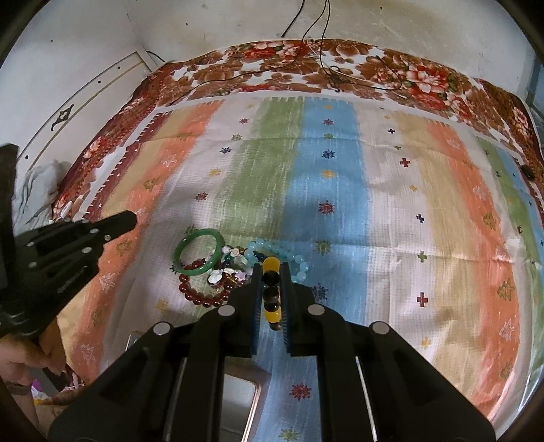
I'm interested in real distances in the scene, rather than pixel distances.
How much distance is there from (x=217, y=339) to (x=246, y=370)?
0.570 feet

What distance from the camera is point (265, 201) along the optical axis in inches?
11.86

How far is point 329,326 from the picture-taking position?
0.068m

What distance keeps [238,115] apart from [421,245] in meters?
0.460

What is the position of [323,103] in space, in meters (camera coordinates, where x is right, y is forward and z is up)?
(0.126, 0.443, 0.285)

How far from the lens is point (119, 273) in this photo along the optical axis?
0.868 ft

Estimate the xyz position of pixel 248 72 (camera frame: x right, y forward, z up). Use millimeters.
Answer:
(-85, 603, 521)

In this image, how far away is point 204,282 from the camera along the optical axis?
9.94 inches

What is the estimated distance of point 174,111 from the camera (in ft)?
1.770

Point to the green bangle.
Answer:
[200,252]

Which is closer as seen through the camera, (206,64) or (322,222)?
(322,222)

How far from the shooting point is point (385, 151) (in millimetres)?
333

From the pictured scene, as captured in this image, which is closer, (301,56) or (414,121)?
(414,121)

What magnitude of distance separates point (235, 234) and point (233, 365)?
17.1cm

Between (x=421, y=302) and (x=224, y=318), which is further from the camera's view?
(x=421, y=302)

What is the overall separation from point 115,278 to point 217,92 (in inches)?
22.82

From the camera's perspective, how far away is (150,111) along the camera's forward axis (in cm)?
58.7

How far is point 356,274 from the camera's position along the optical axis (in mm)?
231
